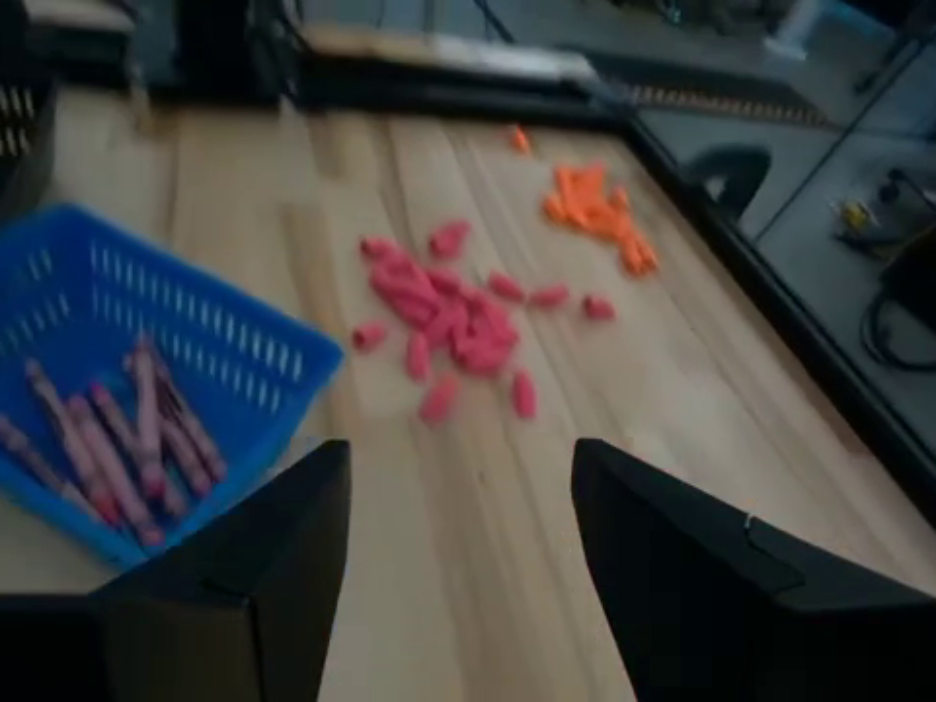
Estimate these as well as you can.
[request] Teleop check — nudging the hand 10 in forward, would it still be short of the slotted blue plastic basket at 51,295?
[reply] no
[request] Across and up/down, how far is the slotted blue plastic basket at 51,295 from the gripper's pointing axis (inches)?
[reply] left 6.9, down 0.9
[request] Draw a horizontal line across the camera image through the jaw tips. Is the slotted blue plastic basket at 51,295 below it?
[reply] no
